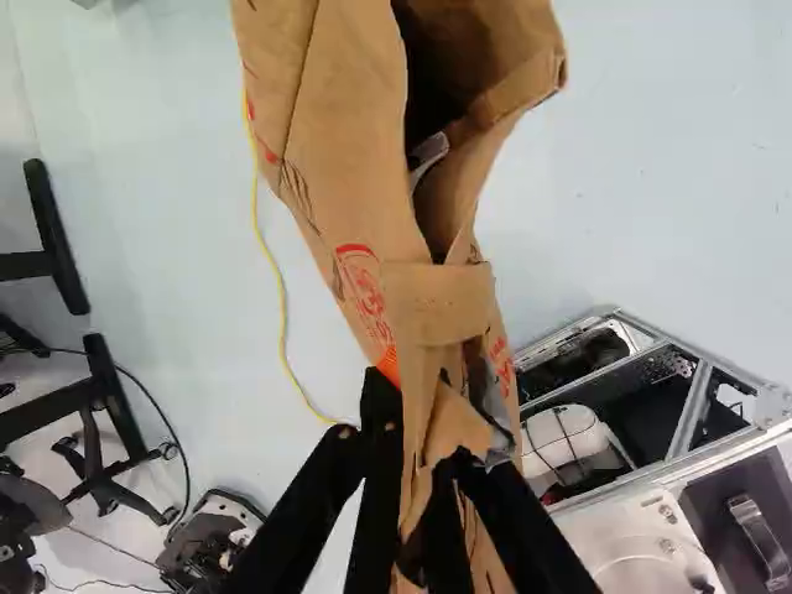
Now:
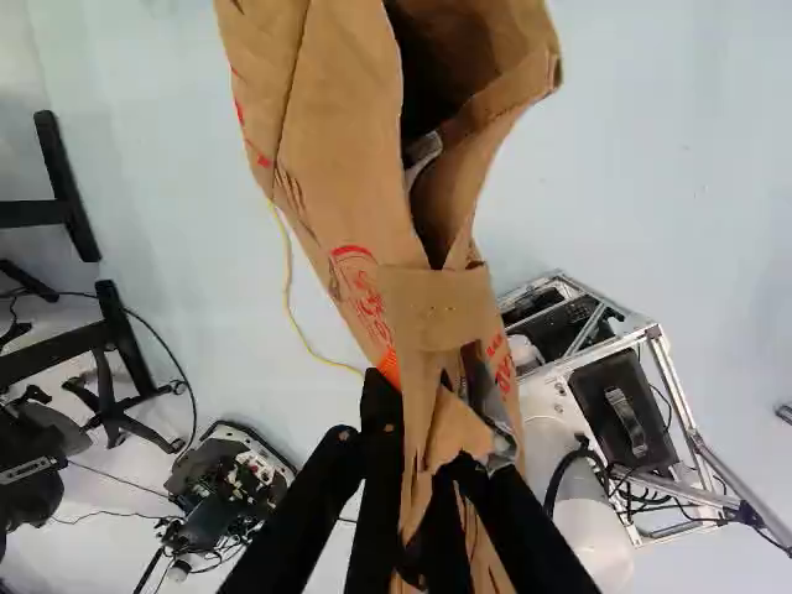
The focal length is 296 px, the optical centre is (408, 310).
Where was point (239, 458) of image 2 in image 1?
[233, 537]
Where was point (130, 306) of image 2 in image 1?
[120, 362]
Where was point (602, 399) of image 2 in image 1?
[722, 513]
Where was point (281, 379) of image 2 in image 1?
[280, 442]
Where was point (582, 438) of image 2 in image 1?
[702, 586]
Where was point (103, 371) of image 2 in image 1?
[90, 433]
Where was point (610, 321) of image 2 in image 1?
[724, 390]
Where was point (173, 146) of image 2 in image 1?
[160, 189]
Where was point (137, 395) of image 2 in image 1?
[128, 459]
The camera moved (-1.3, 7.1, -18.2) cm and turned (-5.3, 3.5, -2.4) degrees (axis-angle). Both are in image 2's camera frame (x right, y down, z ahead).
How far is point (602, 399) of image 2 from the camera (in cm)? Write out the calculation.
Match in image 1: (722, 513)
Lens distortion: too large to triangulate
Depth ~ 61.0 cm
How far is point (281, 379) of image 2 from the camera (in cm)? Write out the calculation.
Match in image 1: (280, 442)
Lens distortion: small
Corrected for the turn = (280, 442) rotated by (5.3, -3.5, 2.4) degrees = (258, 408)
Shift in y = 408 - 379 = 29 px
Pixels from centre = 408 - 310 = 98 px
Depth = (focal length * move down - pixels from centre * move ahead) / shift = (296 * 7.1 - 98 * (-18.2)) / 29 = (2101.6 - (-1783.6)) / 29 = 3885.2 / 29 = 134.0 cm
